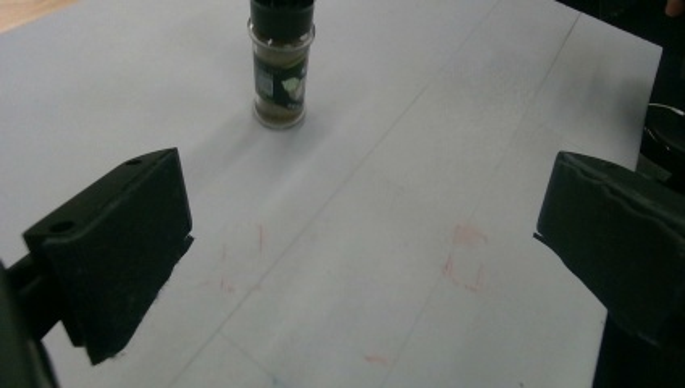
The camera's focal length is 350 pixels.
(1) Which of these two is further from the camera: the spot at <280, 212>, the spot at <212, 28>?
Solution: spot at <212, 28>
(2) Which of these two is further from the camera: the spot at <364, 78>, the spot at <488, 243>?
Solution: spot at <364, 78>
(3) Which of these two is further from the camera: the spot at <327, 351>, the spot at <545, 104>?
Solution: spot at <545, 104>
(4) Please give distance of the spot at <133, 202> from the spot at <212, 28>. Use mm. Digits only.
Solution: 311
